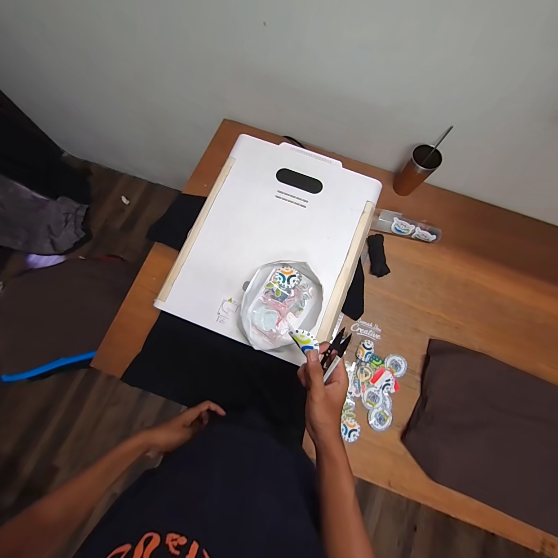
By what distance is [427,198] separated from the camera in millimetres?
869

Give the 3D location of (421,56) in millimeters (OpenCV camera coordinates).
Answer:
(409, -637, 743)

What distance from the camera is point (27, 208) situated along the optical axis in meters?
1.530

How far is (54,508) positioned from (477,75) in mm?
1260

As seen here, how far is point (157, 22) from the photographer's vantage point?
4.481 ft

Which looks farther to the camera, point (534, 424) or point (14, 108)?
point (14, 108)

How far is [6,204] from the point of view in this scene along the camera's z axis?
4.754ft

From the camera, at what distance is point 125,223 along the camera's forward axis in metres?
1.679

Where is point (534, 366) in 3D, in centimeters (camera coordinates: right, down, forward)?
(75.2, 25.9, 76.3)

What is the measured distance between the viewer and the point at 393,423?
69.9 centimetres

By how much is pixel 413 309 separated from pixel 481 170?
486 mm

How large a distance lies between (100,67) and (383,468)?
6.963 feet

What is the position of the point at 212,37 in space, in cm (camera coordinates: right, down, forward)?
(-38.8, -140.3, 150.6)

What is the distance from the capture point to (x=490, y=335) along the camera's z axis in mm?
755

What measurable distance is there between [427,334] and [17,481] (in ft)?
6.465

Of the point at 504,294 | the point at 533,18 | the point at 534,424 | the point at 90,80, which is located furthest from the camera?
the point at 90,80

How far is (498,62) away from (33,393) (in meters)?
2.269

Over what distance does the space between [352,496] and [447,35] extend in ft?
3.489

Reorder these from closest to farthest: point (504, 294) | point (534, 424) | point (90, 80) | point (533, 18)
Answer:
point (533, 18) < point (534, 424) < point (504, 294) < point (90, 80)

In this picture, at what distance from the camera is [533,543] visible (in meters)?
0.638

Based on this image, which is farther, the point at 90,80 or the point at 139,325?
the point at 90,80

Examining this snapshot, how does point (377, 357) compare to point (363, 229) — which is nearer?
point (363, 229)

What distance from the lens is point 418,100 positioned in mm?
789
